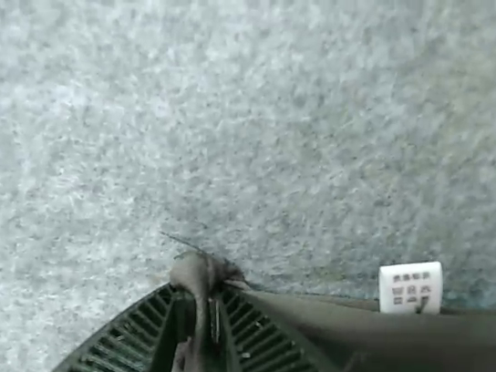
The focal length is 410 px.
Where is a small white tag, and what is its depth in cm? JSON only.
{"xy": [411, 287], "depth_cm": 11.3}
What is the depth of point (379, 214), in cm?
10.9
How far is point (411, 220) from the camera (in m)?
0.11
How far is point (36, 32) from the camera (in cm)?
10.2
